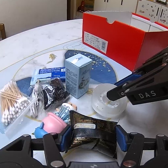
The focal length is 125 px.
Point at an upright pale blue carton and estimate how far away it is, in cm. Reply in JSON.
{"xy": [78, 78], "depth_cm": 18.6}
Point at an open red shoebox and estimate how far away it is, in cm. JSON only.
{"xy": [127, 42], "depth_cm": 25.9}
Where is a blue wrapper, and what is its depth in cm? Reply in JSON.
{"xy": [50, 73], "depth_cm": 24.5}
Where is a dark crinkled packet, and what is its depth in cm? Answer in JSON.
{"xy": [54, 93], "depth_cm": 19.0}
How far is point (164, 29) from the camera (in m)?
0.376
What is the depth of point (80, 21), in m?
0.594
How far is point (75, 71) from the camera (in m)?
0.182
